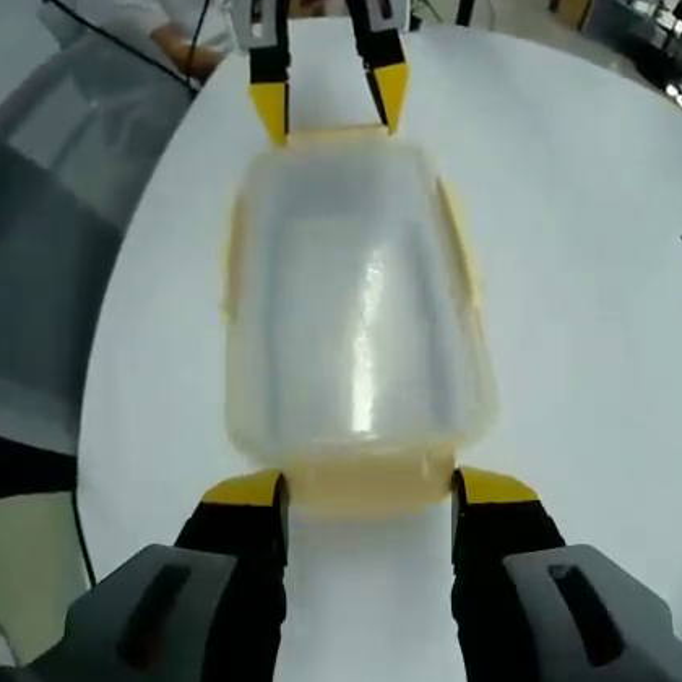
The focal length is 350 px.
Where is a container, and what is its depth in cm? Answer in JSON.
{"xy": [362, 380], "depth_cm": 18.1}
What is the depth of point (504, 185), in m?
0.28
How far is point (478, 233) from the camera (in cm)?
25.6
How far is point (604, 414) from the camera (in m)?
0.20
